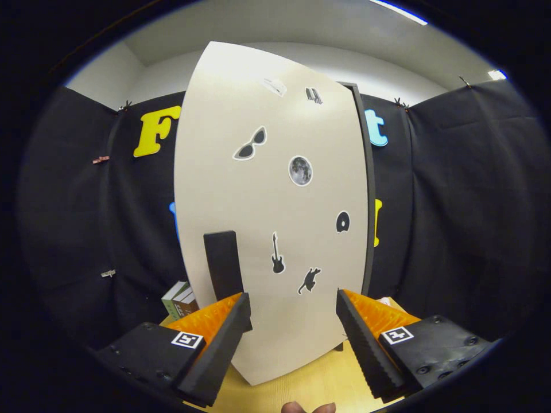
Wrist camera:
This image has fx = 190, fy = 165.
Input: Check whether the spot at pixel [139, 258] lies at a greater depth than the spot at pixel [379, 258]. Yes or no?
Output: No.
Input: how far is the spot at pixel [387, 184] from the spot at pixel [146, 233] in real life
(in cm) Round it. Spell it out.
Output: One hundred thirty-three centimetres.
Input: What is the depth value of the spot at pixel [387, 184]? (in cm) Round it. Spell it out.
Output: Ninety-eight centimetres.
